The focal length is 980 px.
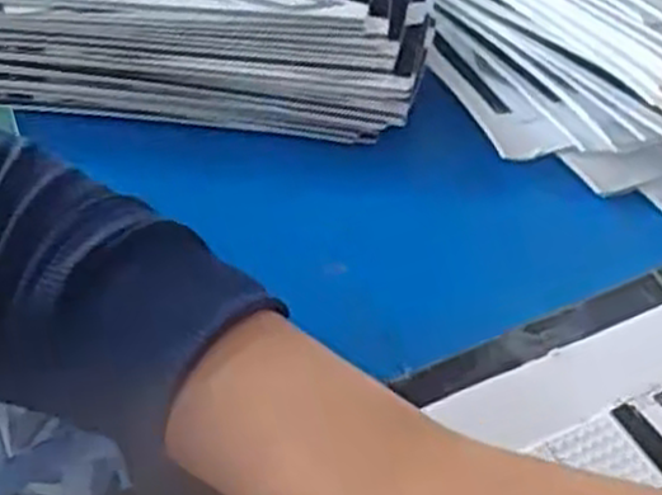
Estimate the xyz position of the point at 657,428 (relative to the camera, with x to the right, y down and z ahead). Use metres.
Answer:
(0.109, 0.061, 0.330)

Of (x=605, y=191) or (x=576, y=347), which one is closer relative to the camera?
(x=576, y=347)

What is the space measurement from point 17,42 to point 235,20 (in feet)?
0.372

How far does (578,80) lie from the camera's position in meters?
0.468

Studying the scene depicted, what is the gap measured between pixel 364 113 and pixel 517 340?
16.0cm

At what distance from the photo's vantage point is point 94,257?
0.293 m

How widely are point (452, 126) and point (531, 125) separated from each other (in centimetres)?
3.8

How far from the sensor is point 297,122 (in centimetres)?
48.6

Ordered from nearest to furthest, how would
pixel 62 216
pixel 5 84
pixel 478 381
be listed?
pixel 62 216 → pixel 478 381 → pixel 5 84

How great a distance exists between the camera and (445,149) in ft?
1.598

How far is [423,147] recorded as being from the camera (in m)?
0.489

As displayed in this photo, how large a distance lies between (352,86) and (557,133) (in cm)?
9.9

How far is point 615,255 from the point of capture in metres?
0.461

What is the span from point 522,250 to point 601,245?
3.6 centimetres

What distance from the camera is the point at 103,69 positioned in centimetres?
49.1

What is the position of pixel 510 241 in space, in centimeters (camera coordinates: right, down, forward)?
(8.6, -0.3, 47.3)

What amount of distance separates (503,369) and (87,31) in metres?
0.286

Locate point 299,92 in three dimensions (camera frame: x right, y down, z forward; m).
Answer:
(-0.016, -0.076, 0.479)

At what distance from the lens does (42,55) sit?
49.6 centimetres

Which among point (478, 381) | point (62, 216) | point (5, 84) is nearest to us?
point (62, 216)

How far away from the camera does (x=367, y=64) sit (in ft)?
1.572

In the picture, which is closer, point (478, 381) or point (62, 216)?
point (62, 216)

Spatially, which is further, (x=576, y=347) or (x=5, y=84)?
(x=5, y=84)
